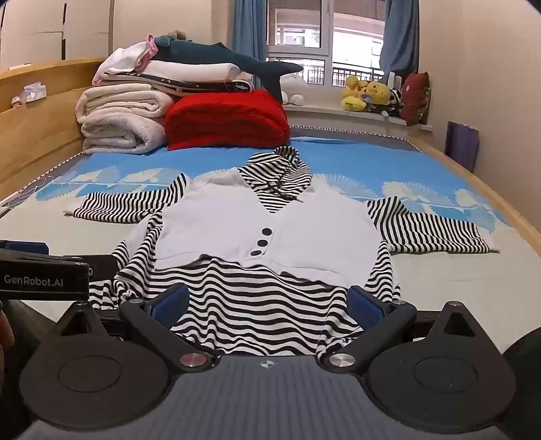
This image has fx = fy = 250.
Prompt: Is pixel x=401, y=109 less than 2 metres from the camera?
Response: yes

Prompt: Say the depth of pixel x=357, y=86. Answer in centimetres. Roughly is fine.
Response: 144 centimetres

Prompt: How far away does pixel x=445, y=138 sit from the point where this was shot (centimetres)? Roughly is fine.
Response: 125 centimetres

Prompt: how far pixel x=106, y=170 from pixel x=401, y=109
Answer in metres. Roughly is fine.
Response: 1.74 metres

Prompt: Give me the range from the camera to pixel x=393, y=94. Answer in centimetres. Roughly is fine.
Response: 138 centimetres

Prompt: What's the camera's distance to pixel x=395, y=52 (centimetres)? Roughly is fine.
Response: 148 centimetres

